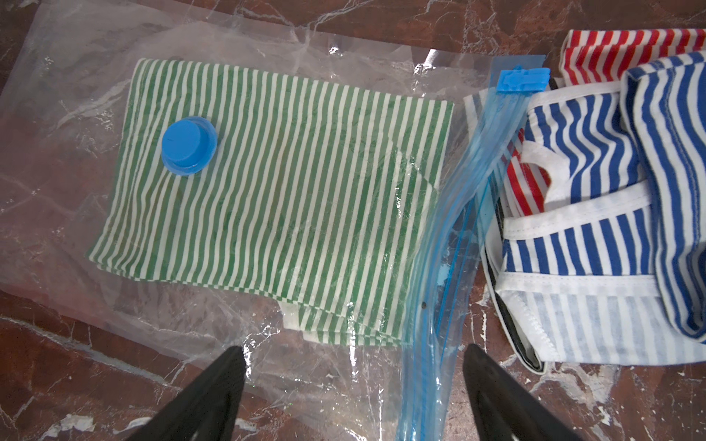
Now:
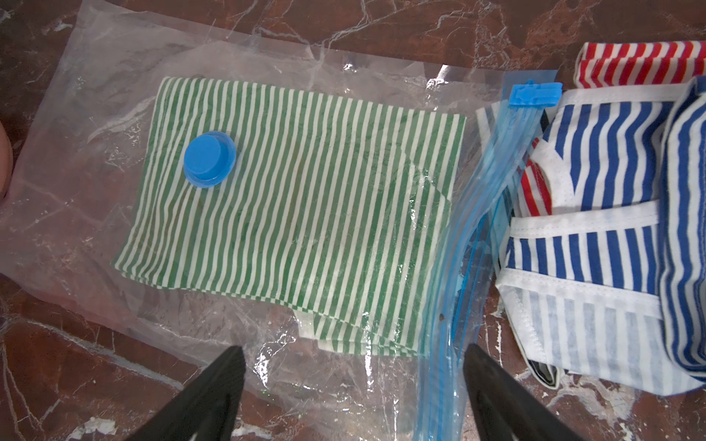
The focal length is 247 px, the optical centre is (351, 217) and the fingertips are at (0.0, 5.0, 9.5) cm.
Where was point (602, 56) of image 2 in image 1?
[587, 44]
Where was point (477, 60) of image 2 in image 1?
[465, 46]
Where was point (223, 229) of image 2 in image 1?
[204, 219]
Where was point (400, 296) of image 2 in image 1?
[386, 286]
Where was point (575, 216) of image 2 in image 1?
[568, 209]
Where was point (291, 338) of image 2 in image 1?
[275, 329]
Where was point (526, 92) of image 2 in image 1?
[514, 78]
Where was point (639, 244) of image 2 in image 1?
[632, 229]
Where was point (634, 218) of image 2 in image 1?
[623, 203]
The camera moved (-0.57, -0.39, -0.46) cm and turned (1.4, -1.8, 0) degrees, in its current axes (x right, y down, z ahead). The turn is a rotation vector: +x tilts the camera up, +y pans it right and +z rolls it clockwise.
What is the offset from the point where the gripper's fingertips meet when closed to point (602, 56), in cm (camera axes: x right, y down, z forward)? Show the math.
Same point in image 1: (587, 44)
Lens distortion: small
With the camera's turn undone = (587, 44) rotated by (-1.4, 1.8, 0) degrees = (598, 48)
Disparity in y = 48 - 56 = -8 px, too small to triangulate
Estimated depth ≈ 18.2 cm
Right of the camera ≈ 18.6 cm
Down from the camera ≈ -11.2 cm
From the fingertips = (right, down, depth) - fingertips = (18.6, -11.2, 18.2) - (0.0, 5.0, 9.5) = (18.6, -16.2, 8.7) cm
Between the fingers? no
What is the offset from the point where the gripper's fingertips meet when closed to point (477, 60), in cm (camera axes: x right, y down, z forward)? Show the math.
Same point in image 1: (465, 46)
Lens distortion: small
With the camera's turn undone = (465, 46) rotated by (-1.4, 1.8, 0) degrees = (473, 52)
Disparity in y = 52 - 60 = -8 px, too small to triangulate
Estimated depth ≈ 23.1 cm
Right of the camera ≈ 11.8 cm
Down from the camera ≈ -13.9 cm
From the fingertips = (right, down, depth) - fingertips = (11.8, -13.9, 23.1) - (0.0, 5.0, 9.5) = (11.8, -18.9, 13.6) cm
Between the fingers? no
